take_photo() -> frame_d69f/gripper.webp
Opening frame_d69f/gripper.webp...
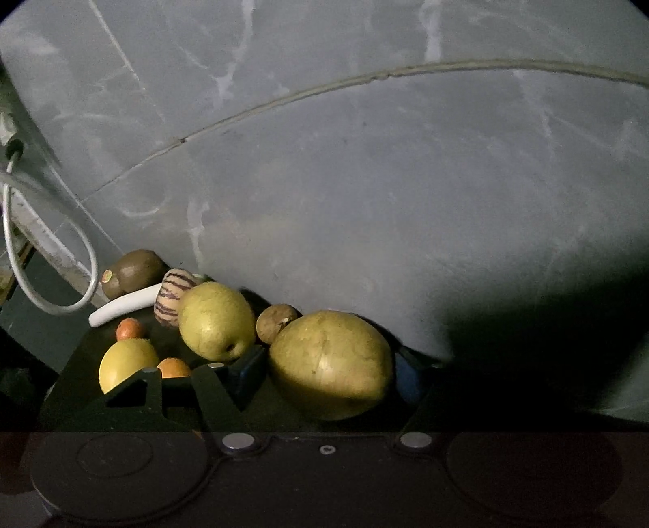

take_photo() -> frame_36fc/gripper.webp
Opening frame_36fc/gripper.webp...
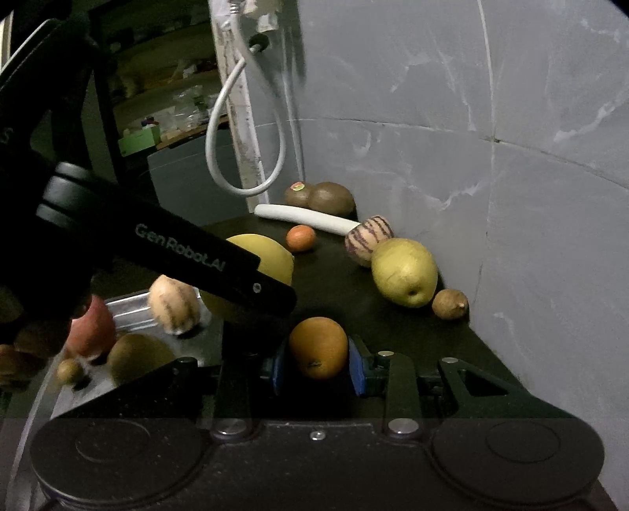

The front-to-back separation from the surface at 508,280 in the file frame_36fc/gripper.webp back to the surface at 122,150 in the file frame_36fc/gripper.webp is 130 cm.
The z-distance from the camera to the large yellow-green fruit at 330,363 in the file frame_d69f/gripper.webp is 12 cm.
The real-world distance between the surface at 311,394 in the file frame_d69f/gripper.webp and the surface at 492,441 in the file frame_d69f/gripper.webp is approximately 8 cm.
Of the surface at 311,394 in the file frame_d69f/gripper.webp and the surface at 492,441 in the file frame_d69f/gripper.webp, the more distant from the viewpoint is the surface at 311,394 in the file frame_d69f/gripper.webp.
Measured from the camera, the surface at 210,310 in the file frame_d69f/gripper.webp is 18 cm away.
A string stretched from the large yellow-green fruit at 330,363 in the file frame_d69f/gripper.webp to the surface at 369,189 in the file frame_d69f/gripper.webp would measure 7 cm.
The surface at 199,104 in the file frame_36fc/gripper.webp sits 160 cm from the camera.
